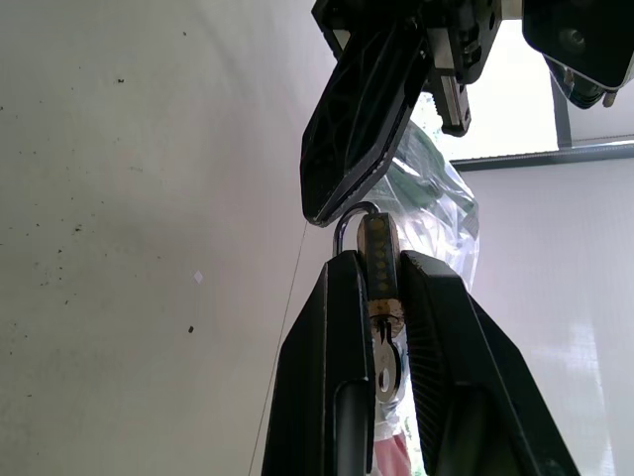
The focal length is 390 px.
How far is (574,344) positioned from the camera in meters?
0.725

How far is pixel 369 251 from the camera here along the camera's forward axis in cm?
9.4

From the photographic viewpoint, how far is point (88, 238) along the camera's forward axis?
14.5cm

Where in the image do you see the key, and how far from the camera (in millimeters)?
(383, 361), 82 millimeters

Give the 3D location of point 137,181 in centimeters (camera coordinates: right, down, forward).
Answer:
(-7.5, -2.5, 16.7)

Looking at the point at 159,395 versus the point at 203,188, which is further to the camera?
the point at 203,188

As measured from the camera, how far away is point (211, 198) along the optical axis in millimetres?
215

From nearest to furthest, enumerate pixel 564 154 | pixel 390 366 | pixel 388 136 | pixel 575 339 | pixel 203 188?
1. pixel 390 366
2. pixel 388 136
3. pixel 203 188
4. pixel 575 339
5. pixel 564 154

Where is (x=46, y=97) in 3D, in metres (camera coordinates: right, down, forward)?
(-0.091, -0.048, 0.131)

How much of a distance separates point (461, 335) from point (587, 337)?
2.770 ft

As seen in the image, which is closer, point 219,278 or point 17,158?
point 17,158

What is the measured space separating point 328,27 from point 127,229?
0.114 meters

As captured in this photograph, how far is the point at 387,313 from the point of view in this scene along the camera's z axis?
87 millimetres

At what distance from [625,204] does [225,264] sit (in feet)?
3.042

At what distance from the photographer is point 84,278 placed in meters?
0.143

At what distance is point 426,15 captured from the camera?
11.6cm

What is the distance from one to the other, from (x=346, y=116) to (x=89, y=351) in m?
0.125

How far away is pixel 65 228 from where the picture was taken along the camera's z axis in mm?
137
